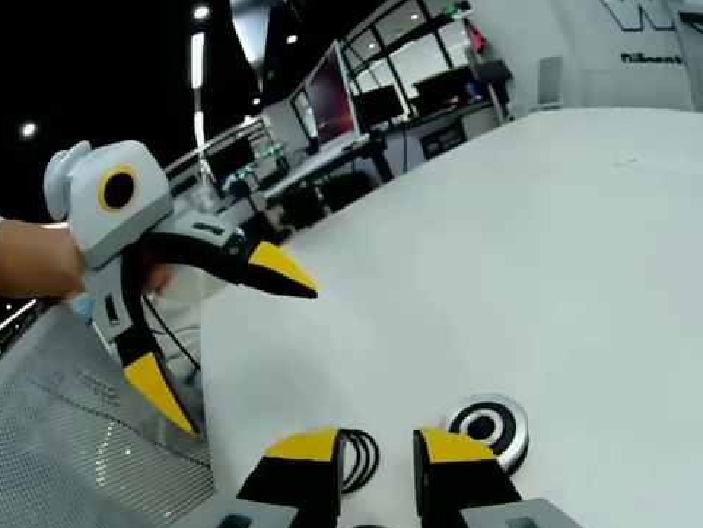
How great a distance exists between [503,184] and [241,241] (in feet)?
1.20

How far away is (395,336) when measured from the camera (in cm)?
22.6

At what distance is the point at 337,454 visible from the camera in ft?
0.28

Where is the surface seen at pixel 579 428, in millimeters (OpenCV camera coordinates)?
(106, 77, 100)

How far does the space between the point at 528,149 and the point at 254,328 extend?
1.862ft

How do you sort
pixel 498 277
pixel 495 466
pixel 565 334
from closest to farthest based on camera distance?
pixel 495 466, pixel 565 334, pixel 498 277

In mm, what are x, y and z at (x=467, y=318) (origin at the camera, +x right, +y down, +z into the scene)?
(82, 39, 207)

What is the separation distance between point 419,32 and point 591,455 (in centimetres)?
411.4

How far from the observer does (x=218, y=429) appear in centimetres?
21.6

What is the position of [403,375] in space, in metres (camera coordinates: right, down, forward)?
(0.033, 0.072, 0.189)

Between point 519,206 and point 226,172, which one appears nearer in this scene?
point 519,206

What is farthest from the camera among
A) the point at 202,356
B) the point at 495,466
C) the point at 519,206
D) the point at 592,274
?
the point at 202,356

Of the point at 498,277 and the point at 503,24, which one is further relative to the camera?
the point at 503,24

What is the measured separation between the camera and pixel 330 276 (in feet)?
1.23

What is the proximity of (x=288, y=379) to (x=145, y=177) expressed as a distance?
0.615 ft

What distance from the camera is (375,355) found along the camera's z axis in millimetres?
218

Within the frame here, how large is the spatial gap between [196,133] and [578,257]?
5356 mm

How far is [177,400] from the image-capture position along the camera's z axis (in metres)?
0.12

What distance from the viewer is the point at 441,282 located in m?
0.26

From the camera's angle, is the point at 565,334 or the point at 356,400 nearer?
the point at 565,334

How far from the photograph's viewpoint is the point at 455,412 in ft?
0.42

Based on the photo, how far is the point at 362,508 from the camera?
118mm

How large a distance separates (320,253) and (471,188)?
24.9cm
